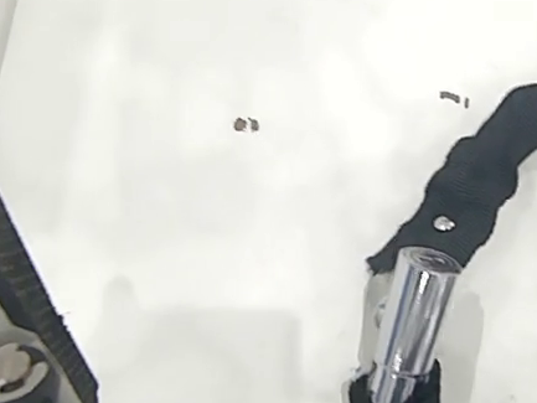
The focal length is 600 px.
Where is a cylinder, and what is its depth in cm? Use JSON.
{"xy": [427, 274], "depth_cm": 17.0}
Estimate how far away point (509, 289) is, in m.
0.217
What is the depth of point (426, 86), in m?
0.234
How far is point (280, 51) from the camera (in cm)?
23.3
